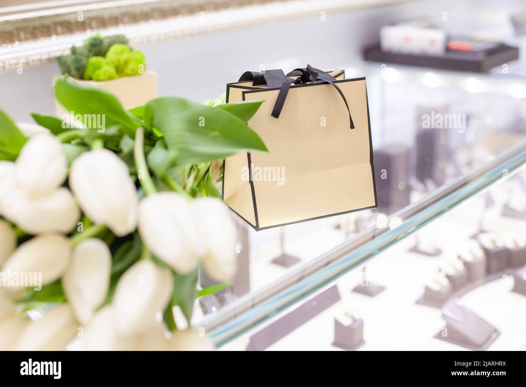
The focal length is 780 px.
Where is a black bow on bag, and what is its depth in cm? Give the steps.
Pixel: (287, 81)
Opposite edges: (240, 77), (342, 93)
Span in pixels = sqrt((342 - 240)^2 + (93 - 77)^2) = 103 px
True span: about 11.4 cm
Depth = focal length * true span / span in pixels = 780 * 11.4 / 103 = 86.3 cm
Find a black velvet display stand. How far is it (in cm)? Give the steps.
Pixel: (466, 328)
Opposite edges: (442, 315), (493, 341)
Span in pixels = sqrt((493 - 442)^2 + (341 - 315)^2) = 57 px
True span: about 7.1 cm
Depth = focal length * true span / span in pixels = 780 * 7.1 / 57 = 97.2 cm
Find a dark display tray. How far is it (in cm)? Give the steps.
Pixel: (447, 59)
Opposite edges: (364, 58), (517, 58)
Span in pixels = 517 - 364 = 153 px
True span: about 34.3 cm
Depth = focal length * true span / span in pixels = 780 * 34.3 / 153 = 174.9 cm
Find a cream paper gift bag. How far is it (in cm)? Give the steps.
Pixel: (303, 148)
Opposite edges: (276, 225), (329, 72)
Span in pixels = sqrt((329 - 276)^2 + (225 - 72)^2) = 162 px
True span: about 17.8 cm
Depth = focal length * true span / span in pixels = 780 * 17.8 / 162 = 85.7 cm
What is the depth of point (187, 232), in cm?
55.0
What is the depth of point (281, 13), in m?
1.87
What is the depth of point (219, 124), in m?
0.64
